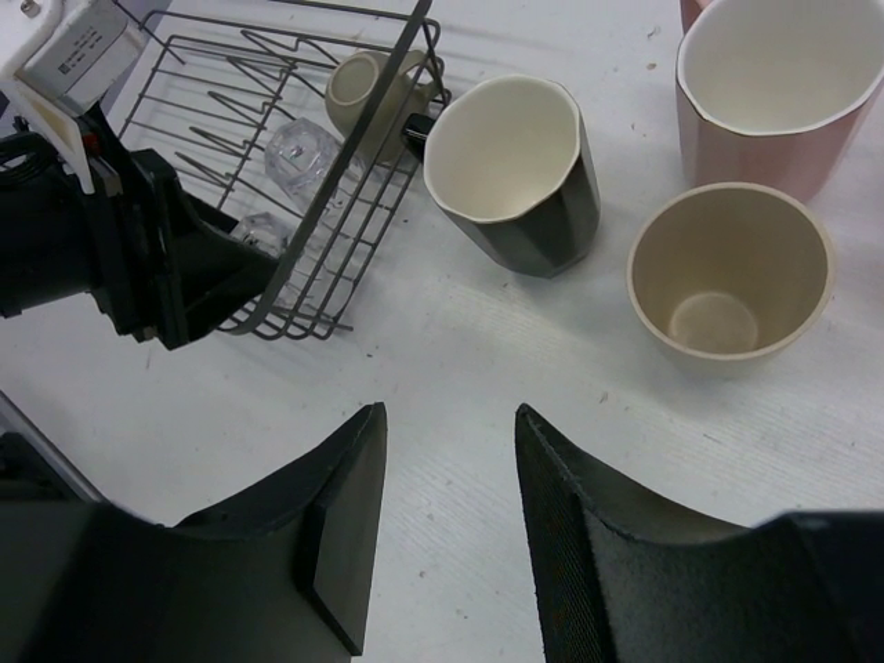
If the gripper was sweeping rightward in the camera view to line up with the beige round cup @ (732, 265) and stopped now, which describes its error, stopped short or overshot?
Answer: stopped short
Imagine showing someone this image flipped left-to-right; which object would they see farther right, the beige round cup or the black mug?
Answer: the black mug
